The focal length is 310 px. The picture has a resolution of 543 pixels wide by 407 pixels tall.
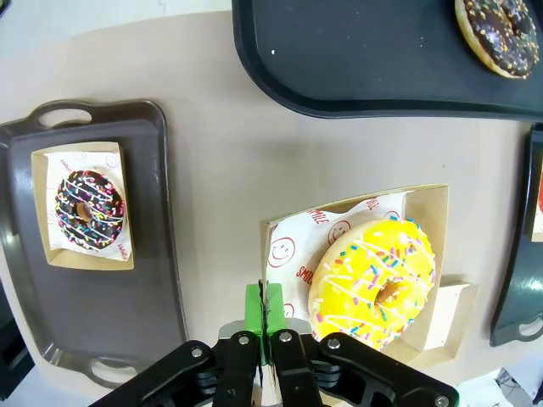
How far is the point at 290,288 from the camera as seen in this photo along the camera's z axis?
6.85 inches

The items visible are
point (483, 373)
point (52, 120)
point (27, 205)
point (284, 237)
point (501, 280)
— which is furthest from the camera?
point (483, 373)

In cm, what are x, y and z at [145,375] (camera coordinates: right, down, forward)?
(-4.0, 5.3, 8.2)

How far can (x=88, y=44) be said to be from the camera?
0.976ft

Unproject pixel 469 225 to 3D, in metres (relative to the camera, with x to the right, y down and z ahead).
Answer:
(0.278, 0.025, 0.366)

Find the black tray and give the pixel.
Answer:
(356,69)

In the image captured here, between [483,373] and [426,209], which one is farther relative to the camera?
[483,373]

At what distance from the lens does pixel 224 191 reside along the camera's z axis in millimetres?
345

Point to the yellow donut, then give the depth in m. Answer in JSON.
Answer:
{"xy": [376, 283], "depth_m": 0.167}

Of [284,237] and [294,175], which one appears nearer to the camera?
[284,237]

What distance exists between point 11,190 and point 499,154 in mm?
700

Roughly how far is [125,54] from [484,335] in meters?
0.70

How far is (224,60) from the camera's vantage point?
31.2 centimetres

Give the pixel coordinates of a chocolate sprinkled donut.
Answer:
[498, 34]

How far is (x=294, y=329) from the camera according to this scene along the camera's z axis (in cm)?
11.4

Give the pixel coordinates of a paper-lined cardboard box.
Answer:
(353, 202)

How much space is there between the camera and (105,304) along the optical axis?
1.220ft

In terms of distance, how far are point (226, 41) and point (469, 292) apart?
0.47 meters

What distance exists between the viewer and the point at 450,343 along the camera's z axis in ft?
1.32

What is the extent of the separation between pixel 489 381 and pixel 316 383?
868 millimetres

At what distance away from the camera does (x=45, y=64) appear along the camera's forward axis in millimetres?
297
